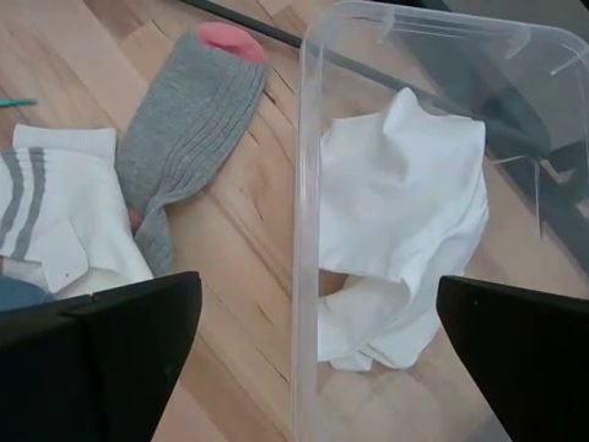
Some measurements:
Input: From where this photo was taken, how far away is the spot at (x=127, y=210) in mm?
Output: 312 mm
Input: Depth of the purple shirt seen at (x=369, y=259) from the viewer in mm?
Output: This photo doesn't show any purple shirt.
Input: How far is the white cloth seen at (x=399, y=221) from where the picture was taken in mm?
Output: 277 mm
